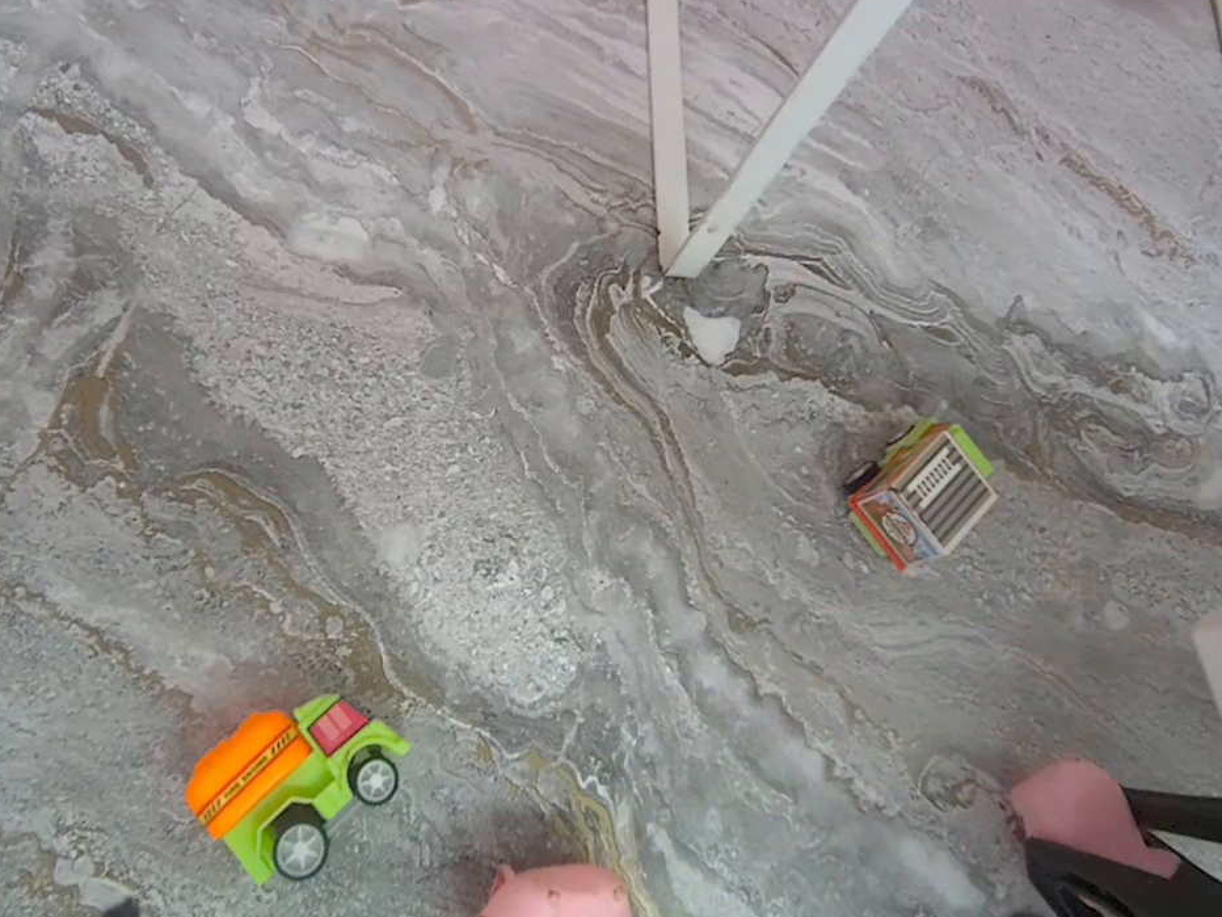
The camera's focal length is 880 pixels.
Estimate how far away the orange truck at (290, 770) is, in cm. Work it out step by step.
Actual size: about 3.1 cm
Edges: (243, 723), (336, 816)
Size in the image = sqrt((336 - 243)^2 + (816 - 723)^2) = 132 px
Depth = focal length * actual size / size in the image = 880 * 3.1 / 132 = 20.7 cm
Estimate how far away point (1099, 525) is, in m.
0.330
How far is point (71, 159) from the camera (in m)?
0.262
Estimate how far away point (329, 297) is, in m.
0.273
